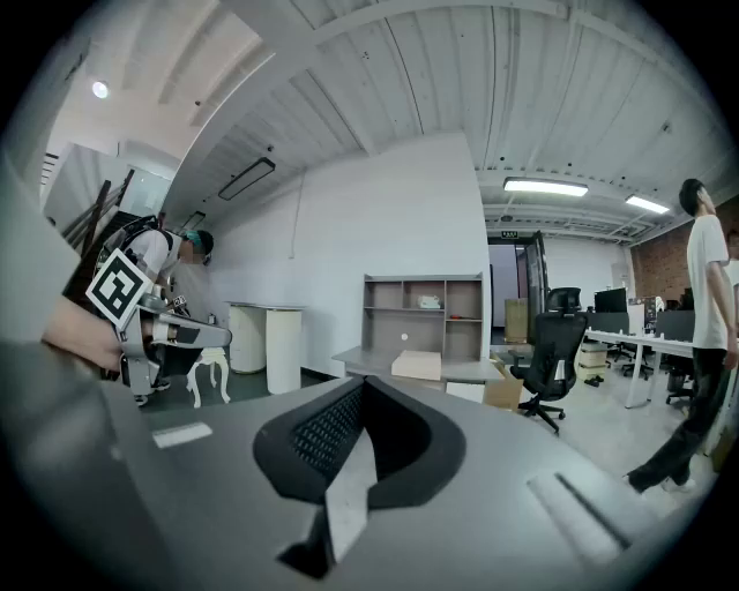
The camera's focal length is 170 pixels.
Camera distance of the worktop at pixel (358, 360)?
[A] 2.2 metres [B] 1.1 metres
B
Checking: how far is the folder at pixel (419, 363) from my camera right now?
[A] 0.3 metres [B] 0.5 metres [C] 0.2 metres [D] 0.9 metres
D
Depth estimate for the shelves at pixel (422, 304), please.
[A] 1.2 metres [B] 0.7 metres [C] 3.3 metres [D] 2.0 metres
A
